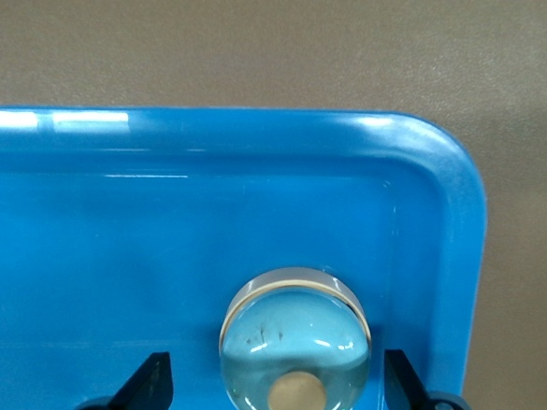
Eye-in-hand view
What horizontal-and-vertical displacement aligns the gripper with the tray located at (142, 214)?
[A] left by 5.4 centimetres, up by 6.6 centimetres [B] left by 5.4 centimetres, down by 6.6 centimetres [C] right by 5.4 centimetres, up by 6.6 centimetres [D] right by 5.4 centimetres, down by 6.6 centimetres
[A]
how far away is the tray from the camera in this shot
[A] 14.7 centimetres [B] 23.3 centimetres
[A]
